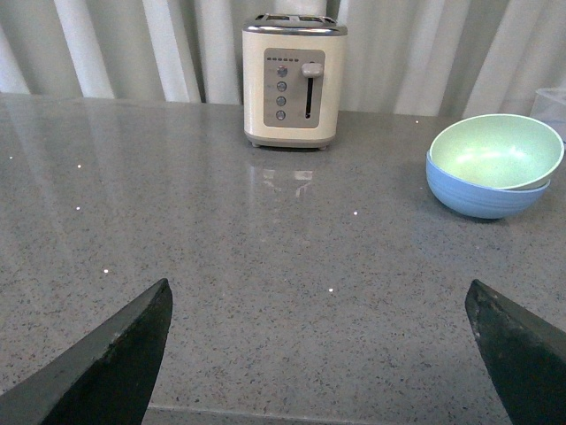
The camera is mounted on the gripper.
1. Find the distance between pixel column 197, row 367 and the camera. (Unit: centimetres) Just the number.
24.2
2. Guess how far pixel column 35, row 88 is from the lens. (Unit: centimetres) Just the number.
80.9
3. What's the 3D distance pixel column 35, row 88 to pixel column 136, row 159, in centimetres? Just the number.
49.3
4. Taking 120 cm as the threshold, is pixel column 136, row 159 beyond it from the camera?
No
